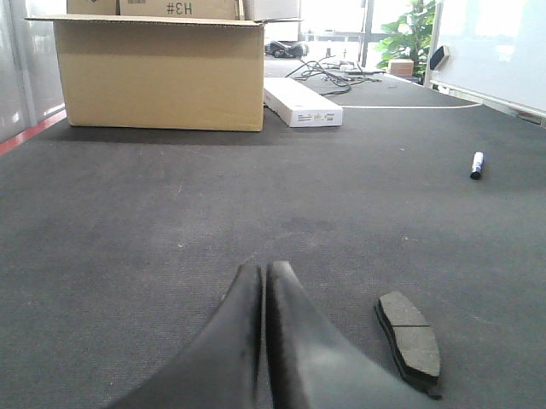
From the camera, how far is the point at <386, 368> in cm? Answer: 33.2 centimeters.
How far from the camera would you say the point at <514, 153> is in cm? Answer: 90.3 centimeters.
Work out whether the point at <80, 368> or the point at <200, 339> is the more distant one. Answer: The point at <80, 368>.
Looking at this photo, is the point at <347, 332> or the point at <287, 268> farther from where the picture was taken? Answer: The point at <347, 332>.
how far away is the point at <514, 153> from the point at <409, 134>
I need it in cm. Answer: 23.2 centimeters.
